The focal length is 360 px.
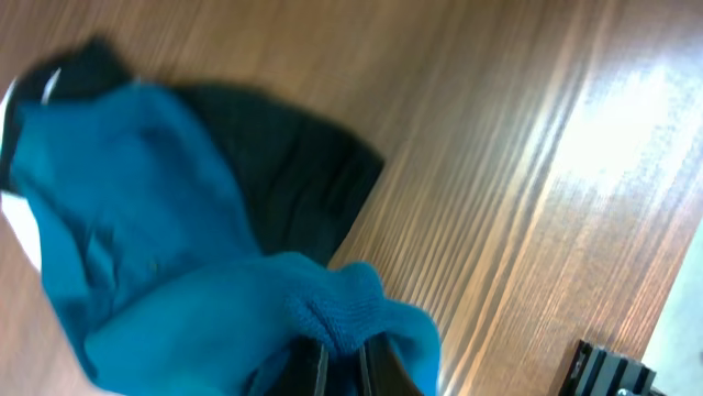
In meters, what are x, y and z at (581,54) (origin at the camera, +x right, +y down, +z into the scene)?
(0.227, -0.138, 0.342)

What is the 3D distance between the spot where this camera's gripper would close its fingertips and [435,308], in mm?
286

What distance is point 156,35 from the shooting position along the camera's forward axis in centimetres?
37.7

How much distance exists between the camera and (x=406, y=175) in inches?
14.04

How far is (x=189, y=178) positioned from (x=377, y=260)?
207mm

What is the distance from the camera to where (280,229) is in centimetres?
35.4

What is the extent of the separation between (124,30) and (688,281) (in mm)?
623

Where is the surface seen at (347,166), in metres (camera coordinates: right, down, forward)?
(0.000, -0.030, 0.354)

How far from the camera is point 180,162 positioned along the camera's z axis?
0.36 meters

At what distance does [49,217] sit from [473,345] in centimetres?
44.9

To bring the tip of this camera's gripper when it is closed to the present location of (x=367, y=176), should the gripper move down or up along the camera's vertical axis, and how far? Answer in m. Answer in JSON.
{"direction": "up", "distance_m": 0.055}

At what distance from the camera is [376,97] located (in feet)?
1.18

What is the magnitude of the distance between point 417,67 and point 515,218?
17.7 centimetres

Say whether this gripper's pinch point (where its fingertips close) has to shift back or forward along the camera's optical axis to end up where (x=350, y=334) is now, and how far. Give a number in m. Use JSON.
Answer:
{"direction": "back", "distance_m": 0.020}

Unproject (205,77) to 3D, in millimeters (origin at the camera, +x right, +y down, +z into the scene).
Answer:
(-149, -126, 372)

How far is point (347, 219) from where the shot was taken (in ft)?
1.17

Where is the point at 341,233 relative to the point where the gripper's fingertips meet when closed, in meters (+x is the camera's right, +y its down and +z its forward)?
(-0.007, 0.001, 0.261)

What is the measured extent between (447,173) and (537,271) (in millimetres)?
130

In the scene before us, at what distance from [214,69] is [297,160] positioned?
5.18 inches

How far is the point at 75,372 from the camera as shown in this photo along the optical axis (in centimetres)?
38.7

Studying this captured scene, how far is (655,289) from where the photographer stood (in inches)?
13.34

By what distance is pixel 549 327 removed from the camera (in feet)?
1.14
